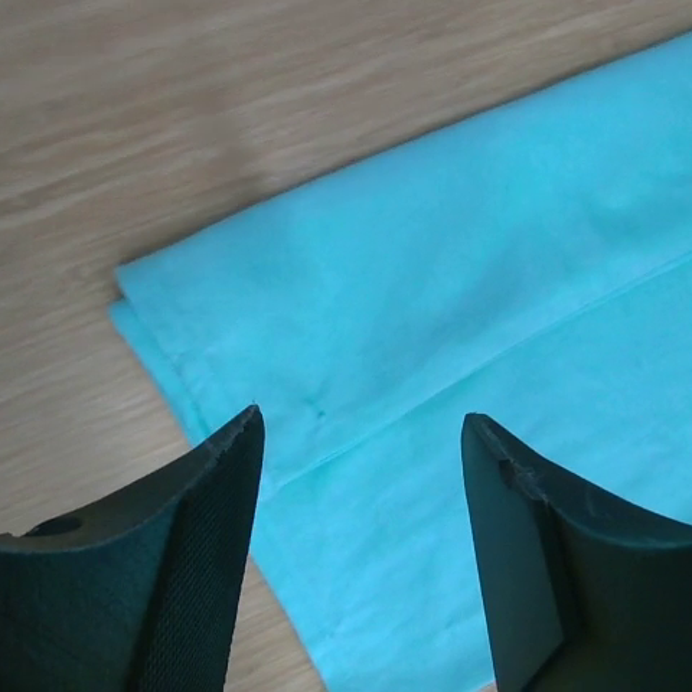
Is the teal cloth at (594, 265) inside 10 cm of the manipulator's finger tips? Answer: Nope.
